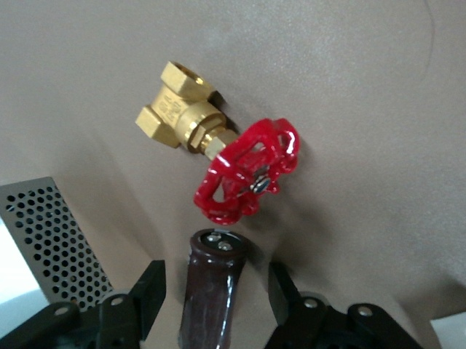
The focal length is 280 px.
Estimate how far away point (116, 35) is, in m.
0.153
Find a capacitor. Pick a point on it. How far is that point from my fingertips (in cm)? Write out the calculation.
Where the fingertips would meet: pixel (217, 284), depth ≈ 16.4 cm
Capacitor: pixel (211, 291), depth ≈ 13.2 cm
Forward = object depth - fingertip depth = 13.2 - 16.4 = -3.2 cm
Right of the fingertips ≈ -0.1 cm
Down from the fingertips ≈ -0.9 cm
Total distance = sqrt(forward^2 + right^2 + down^2) = sqrt((-3.2)^2 + (-0.1)^2 + (-0.9)^2) = 3.3 cm
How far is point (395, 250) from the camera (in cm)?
13.0
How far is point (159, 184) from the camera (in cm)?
16.2
